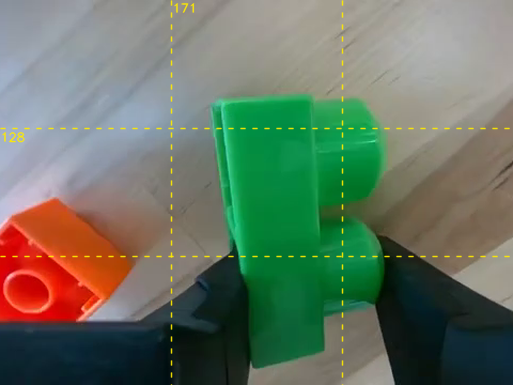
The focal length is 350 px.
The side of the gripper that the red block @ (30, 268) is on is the left.
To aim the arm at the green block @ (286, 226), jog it 1 centimetre to the left and 2 centimetres up.
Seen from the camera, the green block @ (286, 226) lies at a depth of 8 centimetres.
